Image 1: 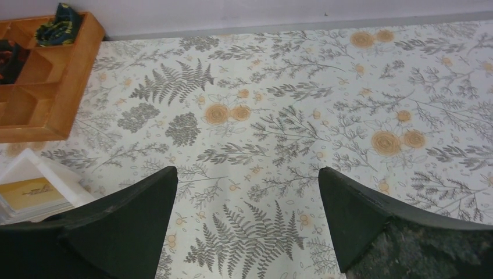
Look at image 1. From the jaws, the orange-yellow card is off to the left as seen in the photo.
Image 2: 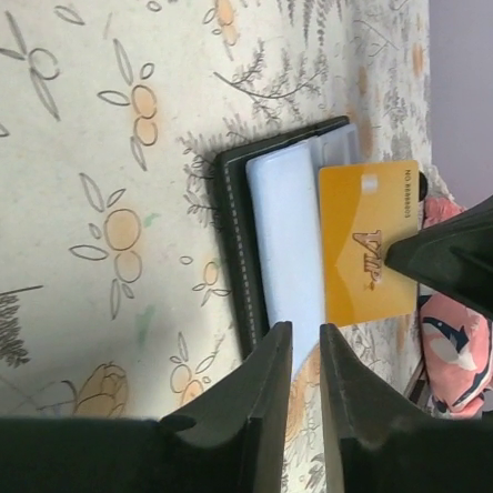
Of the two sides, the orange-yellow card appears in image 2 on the right.
